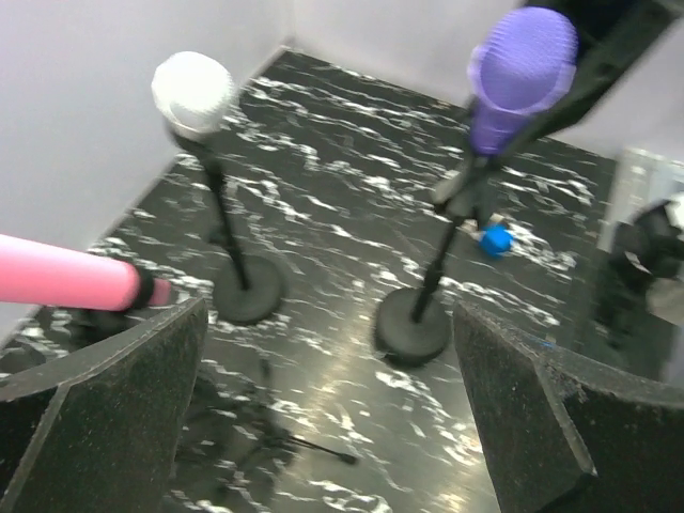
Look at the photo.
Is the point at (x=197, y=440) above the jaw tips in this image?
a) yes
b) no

b

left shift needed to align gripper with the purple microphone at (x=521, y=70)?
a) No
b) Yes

a

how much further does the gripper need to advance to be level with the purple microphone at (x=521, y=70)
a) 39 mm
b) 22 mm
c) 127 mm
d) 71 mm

c

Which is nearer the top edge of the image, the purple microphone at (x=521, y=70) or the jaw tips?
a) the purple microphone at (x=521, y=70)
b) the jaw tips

a

